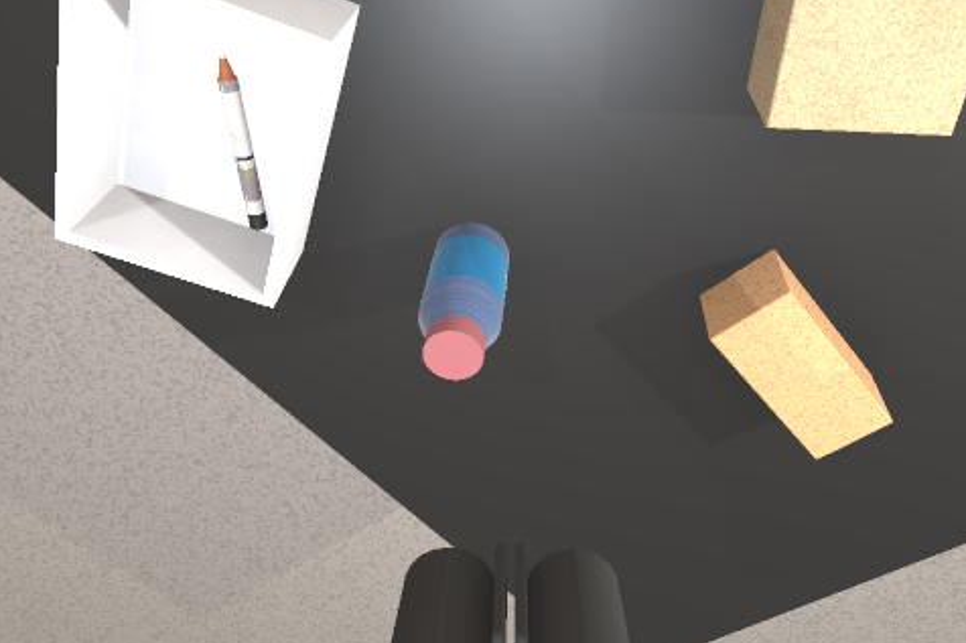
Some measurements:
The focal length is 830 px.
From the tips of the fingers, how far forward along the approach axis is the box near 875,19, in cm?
Around 28 centimetres forward.
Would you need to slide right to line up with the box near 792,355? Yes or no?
Yes
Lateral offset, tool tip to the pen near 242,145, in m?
From here, 0.14 metres to the left.
